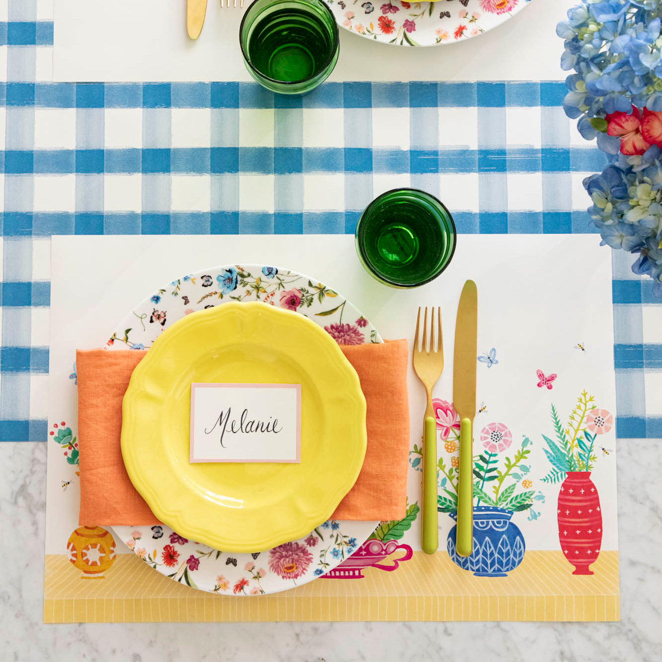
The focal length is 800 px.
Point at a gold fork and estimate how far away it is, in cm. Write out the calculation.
Location: (429, 380)
Opposite edges: (429, 552), (433, 306)
Size in the image = sqrt((433 - 429)^2 + (552 - 306)^2) = 246 px
Actual size ≈ 19.2 cm
Distance from the camera = focal length * actual size / size in the image = 800 * 19.2 / 246 = 62.4 cm
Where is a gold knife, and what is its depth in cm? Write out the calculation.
Location: (465, 409)
Opposite edges: (465, 554), (467, 280)
Size in the image = sqrt((467 - 465)^2 + (554 - 280)^2) = 274 px
Actual size ≈ 21.6 cm
Distance from the camera = focal length * actual size / size in the image = 800 * 21.6 / 274 = 63.1 cm
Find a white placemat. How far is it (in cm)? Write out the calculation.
Location: (510, 322)
Opposite edges: (53, 310), (610, 357)
Size in the image = sqrt((610 - 53)^2 + (357 - 310)^2) = 559 px
Actual size ≈ 44.7 cm
Distance from the camera = focal length * actual size / size in the image = 800 * 44.7 / 559 = 64.0 cm
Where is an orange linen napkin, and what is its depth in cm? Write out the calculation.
Location: (131, 507)
Opposite edges: (79, 441), (407, 433)
Size in the image = sqrt((407 - 79)^2 + (441 - 433)^2) = 328 px
Actual size ≈ 24.9 cm
Distance from the camera = focal length * actual size / size in the image = 800 * 24.9 / 328 = 60.7 cm
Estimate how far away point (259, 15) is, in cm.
61.5
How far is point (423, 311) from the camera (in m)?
0.637
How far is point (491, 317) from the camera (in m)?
0.643
